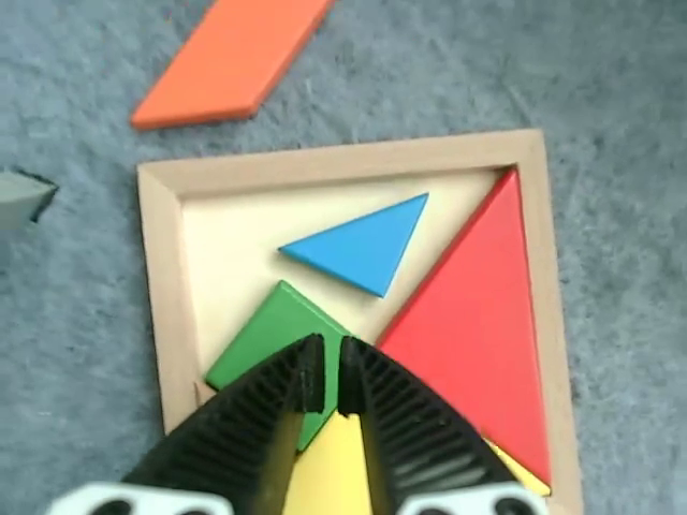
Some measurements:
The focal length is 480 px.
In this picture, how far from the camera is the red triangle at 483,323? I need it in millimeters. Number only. 145
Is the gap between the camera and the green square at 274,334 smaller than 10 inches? yes
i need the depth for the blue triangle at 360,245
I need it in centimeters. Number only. 14.4
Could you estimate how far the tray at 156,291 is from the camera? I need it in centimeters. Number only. 13.7
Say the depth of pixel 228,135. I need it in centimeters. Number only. 14.8
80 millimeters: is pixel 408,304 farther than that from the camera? yes
